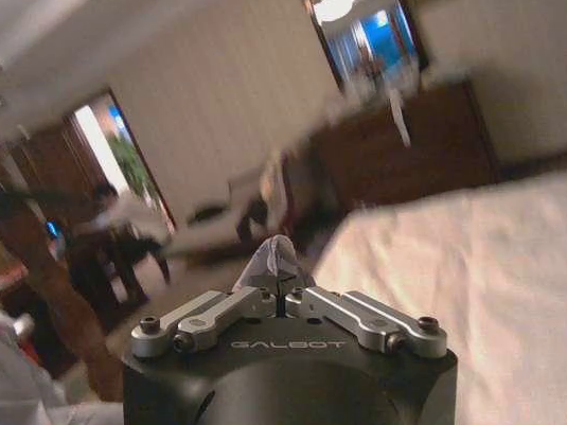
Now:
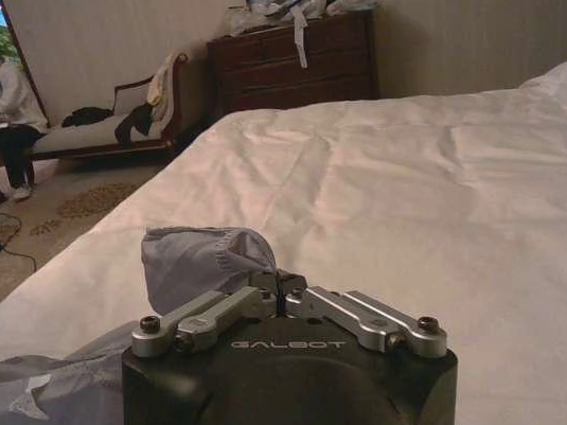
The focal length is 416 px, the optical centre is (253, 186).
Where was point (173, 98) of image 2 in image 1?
[285, 190]
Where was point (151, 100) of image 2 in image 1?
[265, 196]
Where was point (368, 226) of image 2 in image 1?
[536, 381]
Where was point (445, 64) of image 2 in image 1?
[565, 107]
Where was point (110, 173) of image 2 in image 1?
[235, 265]
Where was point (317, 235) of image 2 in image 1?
[483, 391]
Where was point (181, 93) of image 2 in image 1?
[292, 185]
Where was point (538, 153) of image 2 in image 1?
out of view
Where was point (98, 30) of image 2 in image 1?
[208, 136]
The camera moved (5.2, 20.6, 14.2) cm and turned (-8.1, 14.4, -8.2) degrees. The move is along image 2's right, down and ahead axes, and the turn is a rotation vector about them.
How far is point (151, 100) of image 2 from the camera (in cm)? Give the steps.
Match in image 1: (265, 196)
Lens distortion: small
Corrected for the turn = (265, 196) rotated by (8.1, -14.4, 8.2) degrees = (162, 130)
Shift in y = 130 - 100 = 30 px
Pixels from centre = 130 - 186 = -56 px
Depth = (focal length · move down - pixels from centre · move ahead) / shift = (416 · 20.6 - (-56) · 14.2) / 30 = (8569.6 - (-795.2)) / 30 = 9364.8 / 30 = 312.2 cm
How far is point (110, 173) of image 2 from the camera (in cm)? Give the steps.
Match in image 1: (235, 265)
Lens distortion: small
Corrected for the turn = (235, 265) rotated by (8.1, -14.4, 8.2) degrees = (121, 196)
Shift in y = 196 - 173 = 23 px
Pixels from centre = 196 - 186 = 10 px
Depth = (focal length · move down - pixels from centre · move ahead) / shift = (416 · 20.6 - 10 · 14.2) / 23 = (8569.6 - 142) / 23 = 8427.6 / 23 = 366.4 cm
